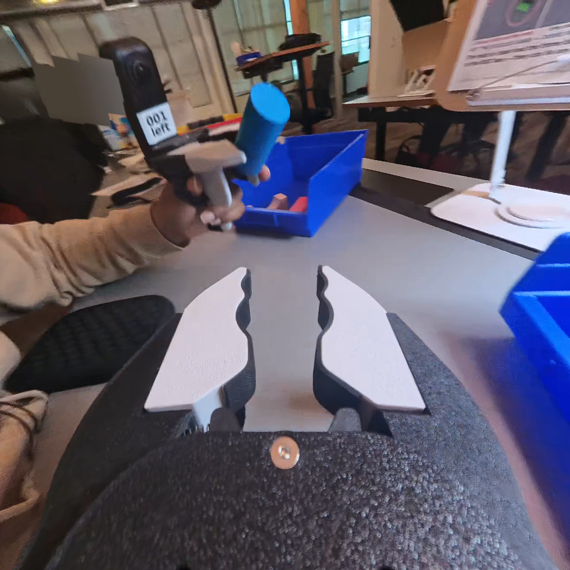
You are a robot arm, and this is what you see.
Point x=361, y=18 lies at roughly 184.0 inches from the camera.
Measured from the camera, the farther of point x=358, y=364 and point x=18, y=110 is point x=18, y=110.
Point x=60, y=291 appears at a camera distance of 14.4 inches.
